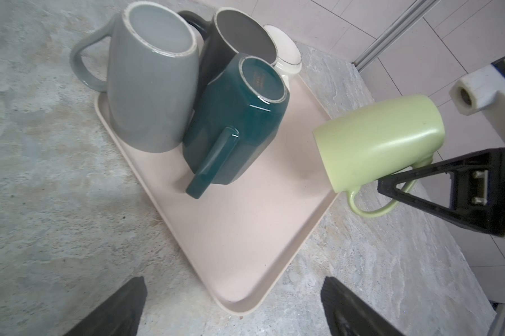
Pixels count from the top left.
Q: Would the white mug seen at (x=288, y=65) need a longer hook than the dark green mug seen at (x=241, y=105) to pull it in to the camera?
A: yes
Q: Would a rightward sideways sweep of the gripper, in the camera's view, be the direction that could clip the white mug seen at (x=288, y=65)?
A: yes
